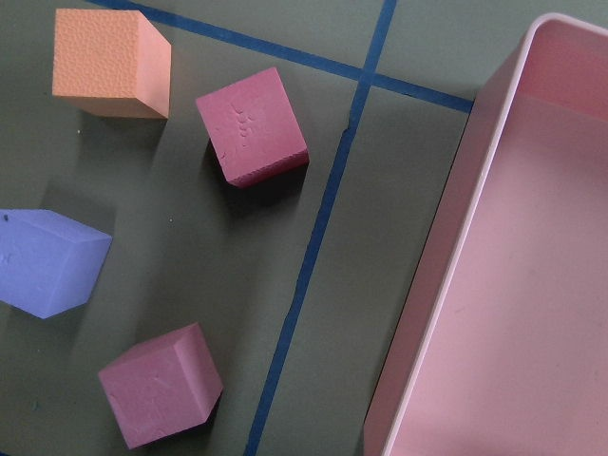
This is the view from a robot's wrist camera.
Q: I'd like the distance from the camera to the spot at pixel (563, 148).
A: 13.7in
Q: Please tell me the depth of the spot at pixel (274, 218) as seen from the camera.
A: 14.2in
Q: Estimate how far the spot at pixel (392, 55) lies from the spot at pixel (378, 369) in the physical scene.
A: 10.0in
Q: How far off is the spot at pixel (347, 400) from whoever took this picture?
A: 14.3in
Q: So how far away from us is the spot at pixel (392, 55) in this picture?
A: 13.9in
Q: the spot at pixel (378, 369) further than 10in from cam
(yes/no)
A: yes
